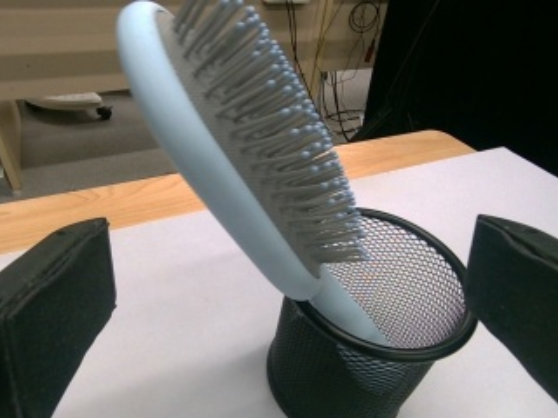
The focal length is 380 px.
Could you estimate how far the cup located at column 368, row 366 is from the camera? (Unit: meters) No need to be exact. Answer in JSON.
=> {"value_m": 0.16}
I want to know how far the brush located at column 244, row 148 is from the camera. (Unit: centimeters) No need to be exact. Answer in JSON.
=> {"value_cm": 10}
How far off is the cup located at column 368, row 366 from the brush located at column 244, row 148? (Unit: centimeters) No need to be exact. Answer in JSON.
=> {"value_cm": 11}
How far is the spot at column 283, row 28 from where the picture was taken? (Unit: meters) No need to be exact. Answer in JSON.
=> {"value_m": 1.36}
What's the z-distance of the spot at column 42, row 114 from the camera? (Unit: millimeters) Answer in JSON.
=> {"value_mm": 1688}
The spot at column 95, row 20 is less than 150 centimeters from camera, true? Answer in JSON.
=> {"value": true}
